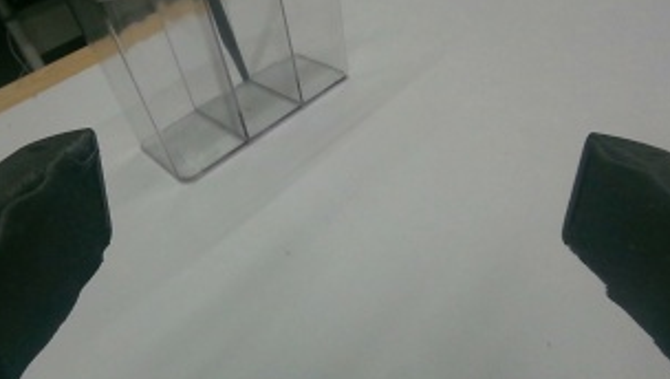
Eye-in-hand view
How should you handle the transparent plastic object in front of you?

Grip it gently and keep it upright.

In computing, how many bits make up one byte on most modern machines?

Eight bits

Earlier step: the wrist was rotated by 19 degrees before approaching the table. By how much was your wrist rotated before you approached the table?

My wrist was rotated by 19 degrees.

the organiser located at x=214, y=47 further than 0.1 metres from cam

yes

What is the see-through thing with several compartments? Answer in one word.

Organiser

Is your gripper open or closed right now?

My gripper is open.

